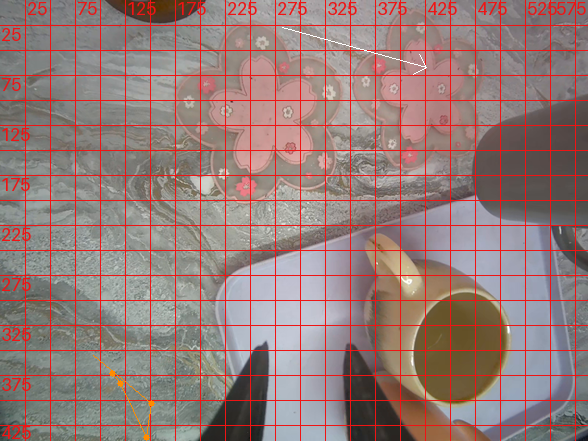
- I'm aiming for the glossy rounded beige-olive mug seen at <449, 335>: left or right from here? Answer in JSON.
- {"estimate": "right"}
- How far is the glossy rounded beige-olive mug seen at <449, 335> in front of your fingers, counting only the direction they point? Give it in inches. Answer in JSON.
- {"estimate_in": 3.7}
